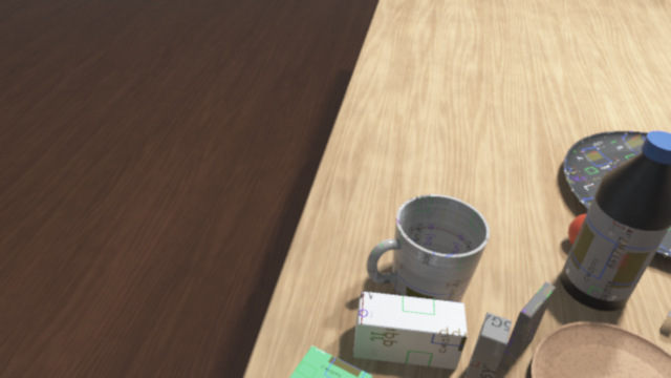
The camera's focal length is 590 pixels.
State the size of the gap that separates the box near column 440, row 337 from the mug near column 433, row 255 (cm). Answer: 2.3
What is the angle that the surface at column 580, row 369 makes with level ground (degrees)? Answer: 0
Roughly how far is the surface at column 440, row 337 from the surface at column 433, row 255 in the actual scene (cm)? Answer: 6.8
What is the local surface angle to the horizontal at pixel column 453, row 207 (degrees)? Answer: 87
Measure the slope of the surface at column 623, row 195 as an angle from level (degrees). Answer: 60
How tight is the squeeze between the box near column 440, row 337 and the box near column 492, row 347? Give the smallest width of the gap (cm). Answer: 0.8
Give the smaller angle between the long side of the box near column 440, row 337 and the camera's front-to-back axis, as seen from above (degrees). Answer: 88
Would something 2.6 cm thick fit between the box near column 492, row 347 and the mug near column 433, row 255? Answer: yes
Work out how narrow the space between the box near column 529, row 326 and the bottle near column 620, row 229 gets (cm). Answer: 7.7
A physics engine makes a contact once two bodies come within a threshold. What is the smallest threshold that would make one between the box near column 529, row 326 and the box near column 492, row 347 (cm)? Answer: 1.1
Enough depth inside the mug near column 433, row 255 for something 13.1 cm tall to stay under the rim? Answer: no
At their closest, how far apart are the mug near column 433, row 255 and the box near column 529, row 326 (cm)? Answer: 5.7
